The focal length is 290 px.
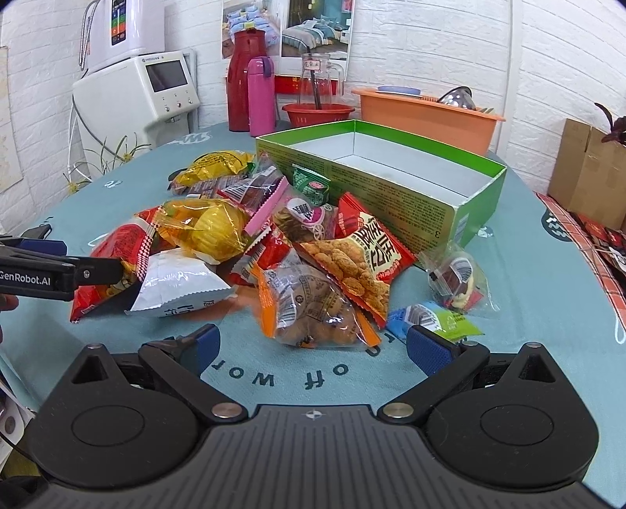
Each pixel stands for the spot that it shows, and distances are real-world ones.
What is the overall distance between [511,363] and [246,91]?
763 mm

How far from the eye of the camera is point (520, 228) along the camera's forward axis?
1.039 feet

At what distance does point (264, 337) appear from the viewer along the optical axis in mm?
188

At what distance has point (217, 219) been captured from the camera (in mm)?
203

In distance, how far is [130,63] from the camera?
55.5cm

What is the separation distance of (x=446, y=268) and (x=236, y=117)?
2.260ft

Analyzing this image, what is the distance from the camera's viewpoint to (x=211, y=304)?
19.9 cm

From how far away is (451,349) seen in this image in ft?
0.30

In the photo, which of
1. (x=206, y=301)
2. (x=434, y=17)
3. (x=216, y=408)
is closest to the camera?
(x=216, y=408)

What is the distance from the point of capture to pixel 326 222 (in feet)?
0.80

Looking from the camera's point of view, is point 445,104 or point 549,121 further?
point 549,121

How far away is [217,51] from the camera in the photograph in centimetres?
70.5

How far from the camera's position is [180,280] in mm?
180

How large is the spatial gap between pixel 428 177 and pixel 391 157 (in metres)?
0.07

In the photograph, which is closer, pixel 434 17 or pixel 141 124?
pixel 434 17

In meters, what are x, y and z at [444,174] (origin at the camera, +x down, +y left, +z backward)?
(-0.117, -0.189, -0.385)

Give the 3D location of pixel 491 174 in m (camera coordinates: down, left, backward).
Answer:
(-0.107, -0.236, -0.328)

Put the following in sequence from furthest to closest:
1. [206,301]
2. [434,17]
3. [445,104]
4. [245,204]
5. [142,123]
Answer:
[142,123] > [434,17] > [445,104] > [245,204] > [206,301]

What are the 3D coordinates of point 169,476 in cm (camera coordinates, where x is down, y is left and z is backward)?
(3.8, 2.5, -3.4)

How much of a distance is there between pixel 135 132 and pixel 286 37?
506 millimetres

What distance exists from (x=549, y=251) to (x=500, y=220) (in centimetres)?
8.1

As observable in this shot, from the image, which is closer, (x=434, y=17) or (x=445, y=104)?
(x=445, y=104)

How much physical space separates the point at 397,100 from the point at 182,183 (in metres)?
0.39
